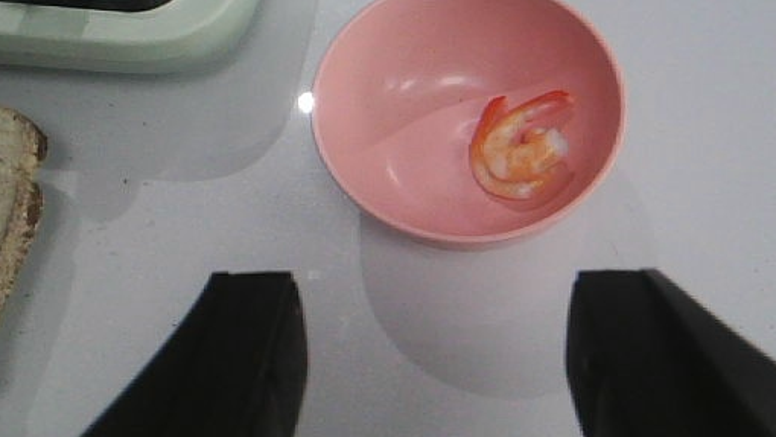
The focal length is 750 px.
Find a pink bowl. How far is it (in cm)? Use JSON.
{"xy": [408, 79], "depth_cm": 37.2}
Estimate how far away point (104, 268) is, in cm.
35.4
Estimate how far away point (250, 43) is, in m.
0.414
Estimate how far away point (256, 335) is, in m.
0.097
